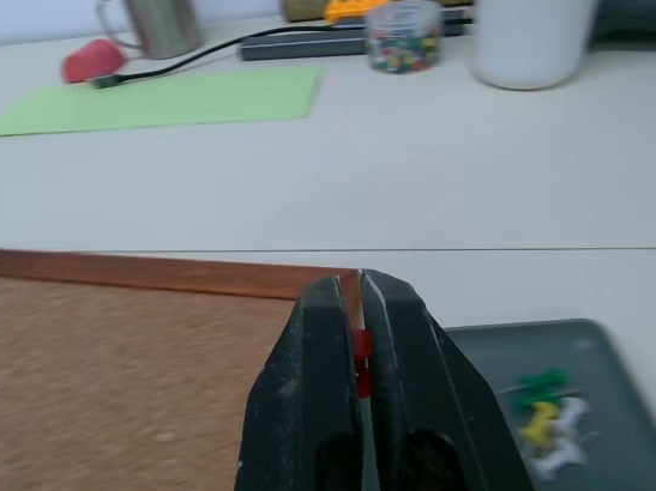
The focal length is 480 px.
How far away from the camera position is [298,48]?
45.0cm

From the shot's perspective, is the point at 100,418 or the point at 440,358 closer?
the point at 440,358

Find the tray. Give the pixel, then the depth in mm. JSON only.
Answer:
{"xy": [599, 431], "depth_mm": 157}

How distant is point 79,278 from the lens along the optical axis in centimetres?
21.8

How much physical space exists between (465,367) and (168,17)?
51.5cm

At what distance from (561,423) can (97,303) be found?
0.187 metres

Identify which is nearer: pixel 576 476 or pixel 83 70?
pixel 576 476

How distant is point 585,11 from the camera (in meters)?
0.317

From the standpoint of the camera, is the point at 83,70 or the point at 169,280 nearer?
the point at 169,280

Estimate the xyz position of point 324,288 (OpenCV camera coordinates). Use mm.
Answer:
(-1, 8, 88)

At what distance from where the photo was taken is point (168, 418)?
16.1 centimetres

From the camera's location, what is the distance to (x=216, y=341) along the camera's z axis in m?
0.184

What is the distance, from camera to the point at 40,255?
23.4 centimetres

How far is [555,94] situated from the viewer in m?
0.343

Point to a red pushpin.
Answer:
[361, 345]

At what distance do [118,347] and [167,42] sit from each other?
0.407 metres

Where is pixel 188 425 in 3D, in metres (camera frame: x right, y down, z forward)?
(-0.047, 0.061, 0.158)

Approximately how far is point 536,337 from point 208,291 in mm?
133

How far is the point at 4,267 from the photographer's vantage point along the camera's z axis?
0.751 ft
